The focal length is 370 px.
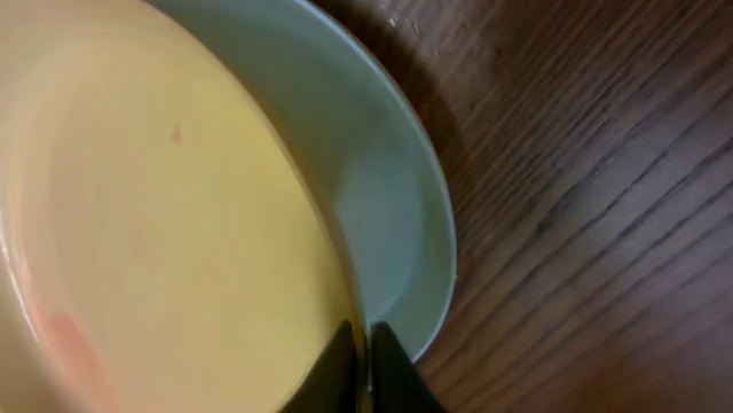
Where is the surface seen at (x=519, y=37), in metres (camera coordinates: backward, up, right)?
(-0.112, 0.051, 0.047)

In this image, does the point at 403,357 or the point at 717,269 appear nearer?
the point at 403,357

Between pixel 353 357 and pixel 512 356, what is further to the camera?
pixel 512 356

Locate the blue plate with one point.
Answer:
(389, 195)

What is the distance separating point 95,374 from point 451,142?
0.158 meters

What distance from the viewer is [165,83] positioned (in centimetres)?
10.6

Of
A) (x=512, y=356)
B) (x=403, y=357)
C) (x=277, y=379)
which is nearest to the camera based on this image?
(x=403, y=357)

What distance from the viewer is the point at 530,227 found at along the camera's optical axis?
0.138 m

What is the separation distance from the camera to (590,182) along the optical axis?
0.125 metres

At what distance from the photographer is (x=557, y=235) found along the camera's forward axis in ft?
0.449

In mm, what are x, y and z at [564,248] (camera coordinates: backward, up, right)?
(-138, -16, 75)

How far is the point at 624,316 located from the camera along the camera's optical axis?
14.5 centimetres

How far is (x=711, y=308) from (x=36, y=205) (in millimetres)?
248

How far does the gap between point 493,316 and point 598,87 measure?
98 millimetres

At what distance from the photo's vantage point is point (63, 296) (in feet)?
0.450

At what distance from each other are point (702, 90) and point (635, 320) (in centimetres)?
8.8

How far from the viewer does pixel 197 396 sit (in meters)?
0.127

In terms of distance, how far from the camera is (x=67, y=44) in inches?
4.32
